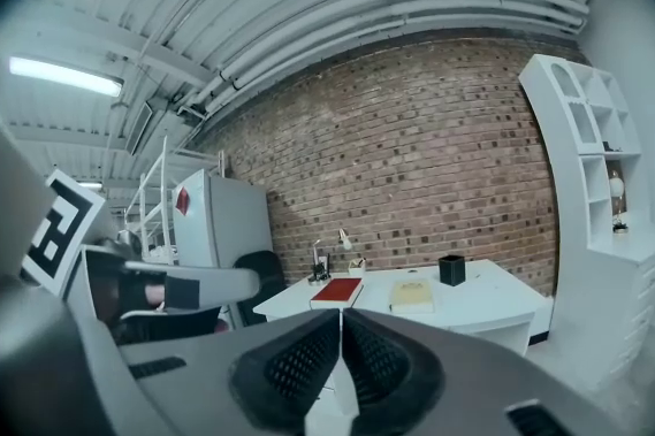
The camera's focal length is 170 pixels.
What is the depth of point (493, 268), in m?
0.71
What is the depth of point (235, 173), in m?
1.55
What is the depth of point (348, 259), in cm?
118.7
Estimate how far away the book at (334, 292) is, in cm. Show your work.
Actual size ≈ 18.4 cm
Endpoints: (316, 293), (358, 292)
Size in pixels = sqrt((358 - 316)^2 + (293 - 292)^2) = 42 px
Distance from the camera = focal length * actual size / size in pixels = 170 * 18.4 / 42 = 74.5 cm
